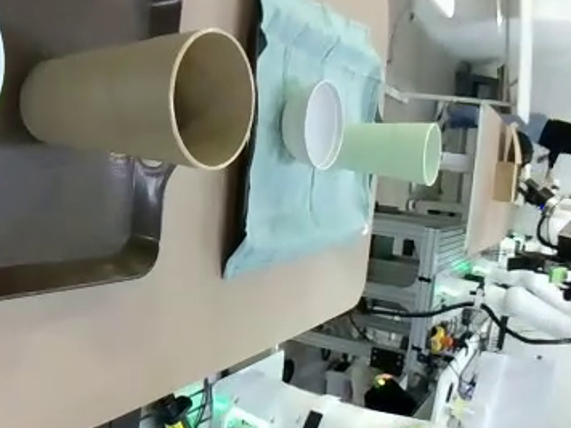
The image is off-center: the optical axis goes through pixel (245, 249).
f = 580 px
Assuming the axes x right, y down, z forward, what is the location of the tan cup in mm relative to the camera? (-100, -98, 353)
